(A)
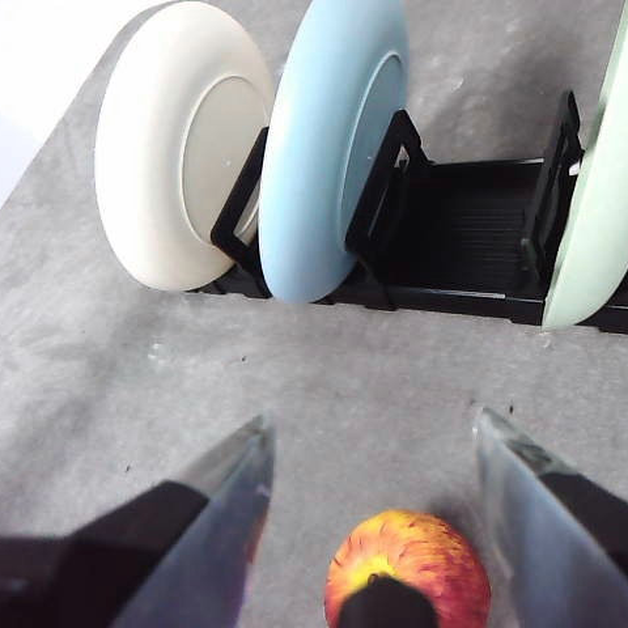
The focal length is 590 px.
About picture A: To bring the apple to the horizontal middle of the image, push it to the left.
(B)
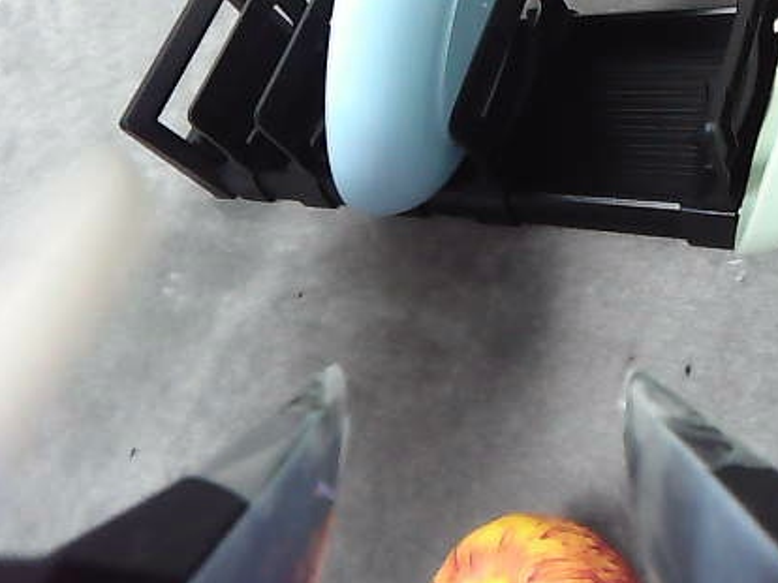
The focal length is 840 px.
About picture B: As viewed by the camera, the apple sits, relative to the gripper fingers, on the right.
